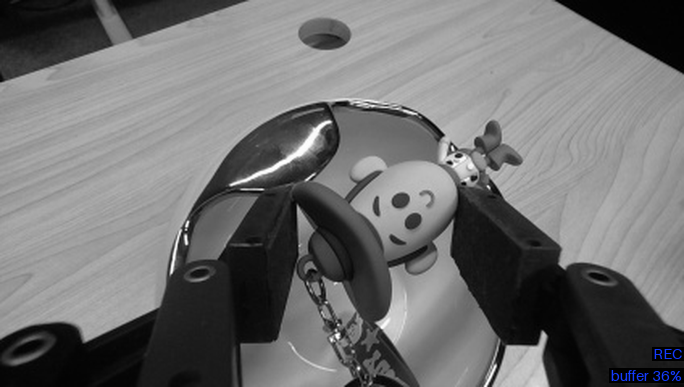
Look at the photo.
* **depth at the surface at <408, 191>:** 98 mm.
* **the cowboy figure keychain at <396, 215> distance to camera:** 95 mm.
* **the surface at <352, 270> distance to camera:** 96 mm.
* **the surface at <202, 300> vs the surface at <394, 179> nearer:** The surface at <202, 300>.
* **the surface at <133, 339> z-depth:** 65 mm.
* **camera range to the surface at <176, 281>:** 65 mm.
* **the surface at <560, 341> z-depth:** 66 mm.
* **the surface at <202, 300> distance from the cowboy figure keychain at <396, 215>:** 54 mm.
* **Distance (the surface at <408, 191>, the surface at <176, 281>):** 62 mm.
